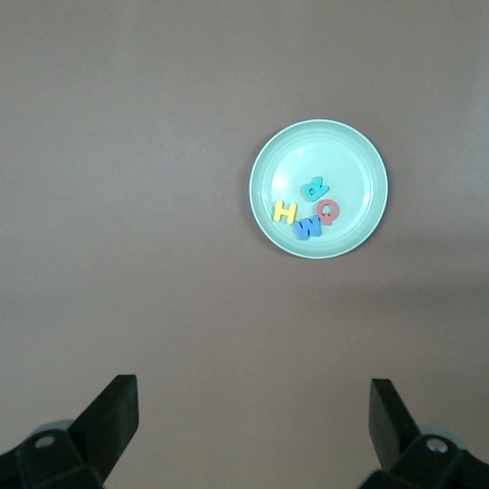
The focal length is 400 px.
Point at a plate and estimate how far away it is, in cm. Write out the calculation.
Position in the image: (318, 182)
Edges: (318, 119), (318, 258)
Apparent size = 258 − 119 = 139 px
Actual size ≈ 19.9 cm
Distance = focal length × actual size / apparent size = 400 × 19.9 / 139 = 57.3 cm
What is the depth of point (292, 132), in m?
0.57
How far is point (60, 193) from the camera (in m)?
0.61
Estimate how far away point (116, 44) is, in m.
0.58
